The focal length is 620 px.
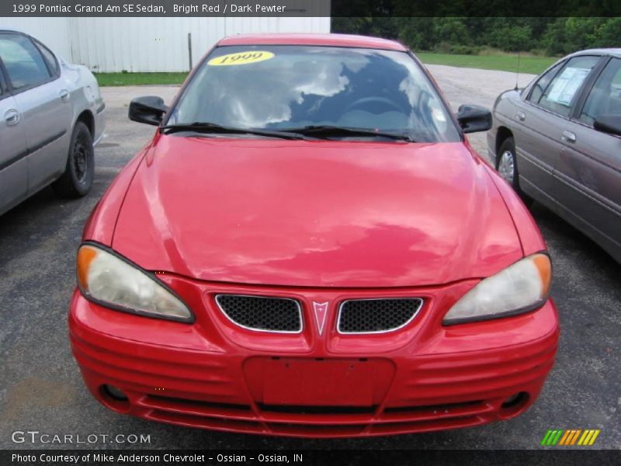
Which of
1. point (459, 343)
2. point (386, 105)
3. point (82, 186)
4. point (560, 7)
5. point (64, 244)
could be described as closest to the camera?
point (459, 343)

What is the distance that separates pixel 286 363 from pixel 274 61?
1986 millimetres

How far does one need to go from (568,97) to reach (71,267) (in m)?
3.72

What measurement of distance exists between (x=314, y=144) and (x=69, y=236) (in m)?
2.50

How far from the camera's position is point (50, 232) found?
181 inches

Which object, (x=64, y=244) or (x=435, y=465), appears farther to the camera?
(x=64, y=244)

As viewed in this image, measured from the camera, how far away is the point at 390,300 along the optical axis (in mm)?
1921

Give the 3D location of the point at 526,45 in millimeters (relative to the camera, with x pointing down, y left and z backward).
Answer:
(-15666, -18066, -51625)

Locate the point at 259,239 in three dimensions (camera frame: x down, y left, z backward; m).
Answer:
(0.02, 0.17, -2.06)

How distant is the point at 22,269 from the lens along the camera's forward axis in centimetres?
390

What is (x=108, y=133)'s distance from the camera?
29.1 ft

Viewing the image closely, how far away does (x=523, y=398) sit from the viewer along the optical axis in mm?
2078

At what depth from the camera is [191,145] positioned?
2799mm

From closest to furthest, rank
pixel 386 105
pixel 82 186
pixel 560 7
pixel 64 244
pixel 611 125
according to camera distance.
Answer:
pixel 386 105 → pixel 611 125 → pixel 64 244 → pixel 82 186 → pixel 560 7

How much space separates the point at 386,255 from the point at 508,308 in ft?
1.45

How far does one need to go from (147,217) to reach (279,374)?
2.53 feet

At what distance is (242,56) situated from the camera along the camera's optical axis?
11.1 feet

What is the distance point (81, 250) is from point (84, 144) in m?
3.72

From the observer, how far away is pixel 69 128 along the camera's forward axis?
5.05 metres

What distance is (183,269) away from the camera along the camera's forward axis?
197cm

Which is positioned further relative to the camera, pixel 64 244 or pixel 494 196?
pixel 64 244

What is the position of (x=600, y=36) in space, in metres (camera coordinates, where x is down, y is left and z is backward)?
(-15.92, -23.45, -49.97)
